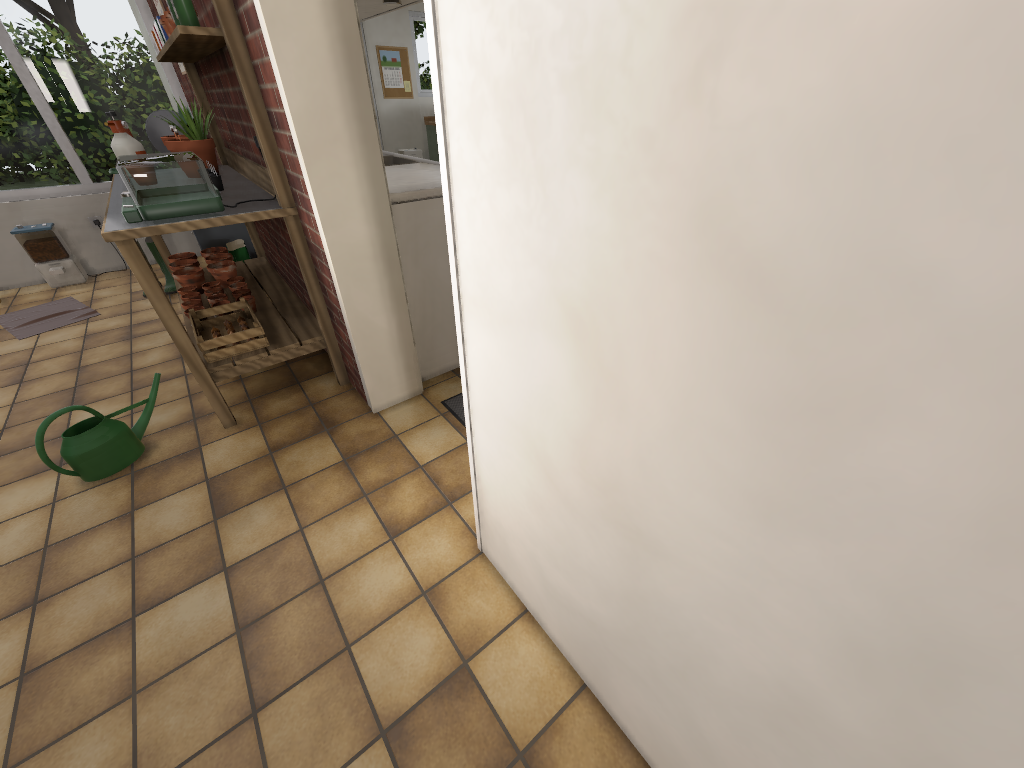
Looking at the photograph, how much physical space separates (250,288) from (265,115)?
4.254 ft

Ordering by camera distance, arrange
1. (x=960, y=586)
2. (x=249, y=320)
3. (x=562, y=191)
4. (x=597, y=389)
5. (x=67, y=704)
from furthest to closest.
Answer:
(x=249, y=320) → (x=67, y=704) → (x=597, y=389) → (x=562, y=191) → (x=960, y=586)

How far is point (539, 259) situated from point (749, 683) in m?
0.644

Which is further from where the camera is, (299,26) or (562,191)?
(299,26)

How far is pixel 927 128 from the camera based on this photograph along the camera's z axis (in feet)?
0.767

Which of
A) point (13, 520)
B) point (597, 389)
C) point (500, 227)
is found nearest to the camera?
point (597, 389)

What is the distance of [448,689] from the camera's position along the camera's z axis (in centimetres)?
99.9

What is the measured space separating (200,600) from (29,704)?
366mm

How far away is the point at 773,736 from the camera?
532 mm

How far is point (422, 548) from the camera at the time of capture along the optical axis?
131.2 centimetres

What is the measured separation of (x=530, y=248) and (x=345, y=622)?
1.164 m

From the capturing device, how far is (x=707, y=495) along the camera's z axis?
468mm

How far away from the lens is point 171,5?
131.2cm

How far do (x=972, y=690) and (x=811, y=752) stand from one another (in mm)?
263

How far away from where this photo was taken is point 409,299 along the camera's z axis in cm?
180.6

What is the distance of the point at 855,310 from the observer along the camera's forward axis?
0.292 m

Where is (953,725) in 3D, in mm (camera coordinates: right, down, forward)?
(389, 301, 346)

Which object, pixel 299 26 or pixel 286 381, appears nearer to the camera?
pixel 299 26

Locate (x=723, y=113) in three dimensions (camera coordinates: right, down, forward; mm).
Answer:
(168, -215, 312)

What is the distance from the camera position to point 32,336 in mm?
2494

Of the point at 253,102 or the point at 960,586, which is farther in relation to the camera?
the point at 253,102

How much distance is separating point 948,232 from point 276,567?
1600mm

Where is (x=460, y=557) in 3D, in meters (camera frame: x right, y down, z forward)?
(-0.169, 0.569, 1.286)
